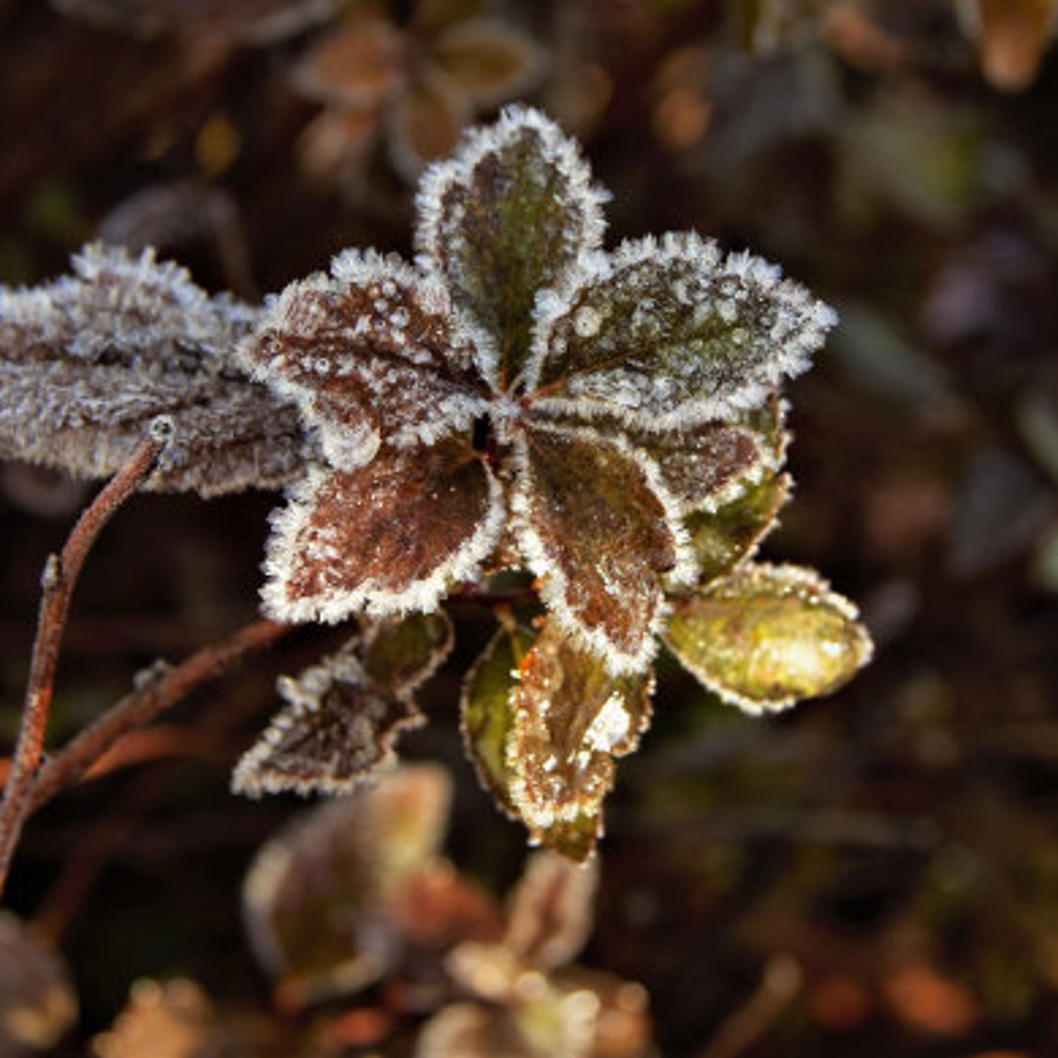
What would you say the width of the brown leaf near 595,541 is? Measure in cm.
1.1
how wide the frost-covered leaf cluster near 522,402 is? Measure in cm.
4.4
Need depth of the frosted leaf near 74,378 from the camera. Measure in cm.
19.1
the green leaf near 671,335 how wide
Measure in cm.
1.5
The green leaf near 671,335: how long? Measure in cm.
2.4
